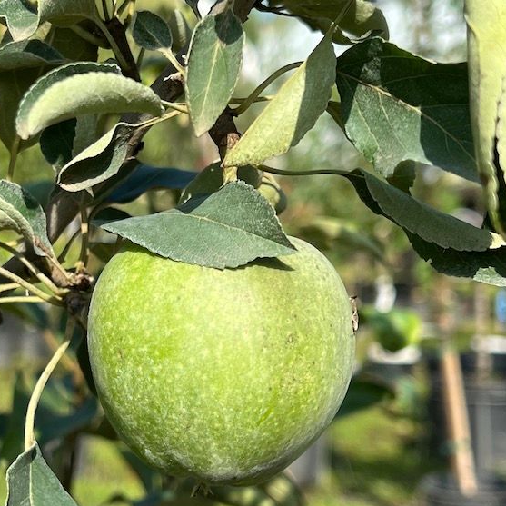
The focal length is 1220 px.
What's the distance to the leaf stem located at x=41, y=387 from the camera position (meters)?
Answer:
Approximately 0.348 m
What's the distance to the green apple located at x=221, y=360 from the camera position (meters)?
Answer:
Approximately 0.323 m
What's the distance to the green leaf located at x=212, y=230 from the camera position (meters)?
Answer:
Approximately 0.326 m
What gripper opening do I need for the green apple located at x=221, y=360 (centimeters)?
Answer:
Approximately 7.0 cm
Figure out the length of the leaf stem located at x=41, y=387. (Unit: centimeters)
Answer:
Approximately 3.9 cm
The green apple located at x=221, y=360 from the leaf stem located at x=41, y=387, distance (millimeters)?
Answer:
Approximately 58 mm
